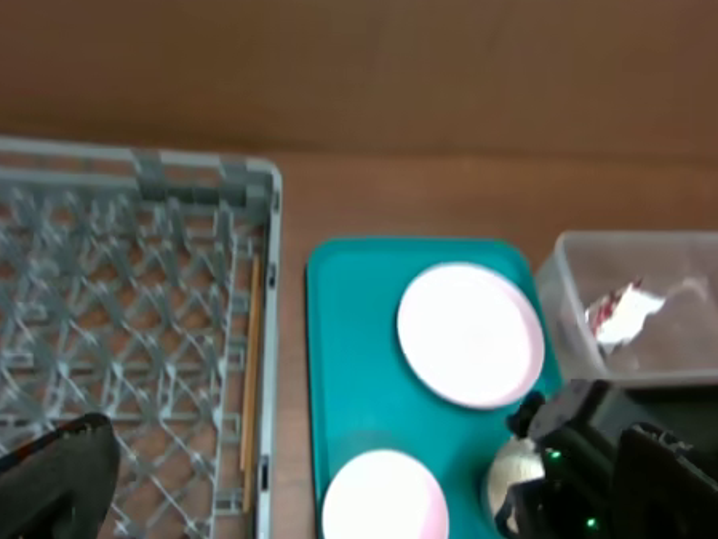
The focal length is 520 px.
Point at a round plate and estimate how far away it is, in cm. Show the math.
Pixel: (470, 335)
Opposite edges: (470, 264), (470, 405)
Span in pixels = 405 − 264 = 141 px
True span ≈ 17.8 cm
Depth = focal length × true span ÷ span in pixels = 520 × 17.8 ÷ 141 = 65.6 cm
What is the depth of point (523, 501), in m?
0.399
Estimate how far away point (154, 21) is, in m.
0.545
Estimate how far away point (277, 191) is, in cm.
57.9
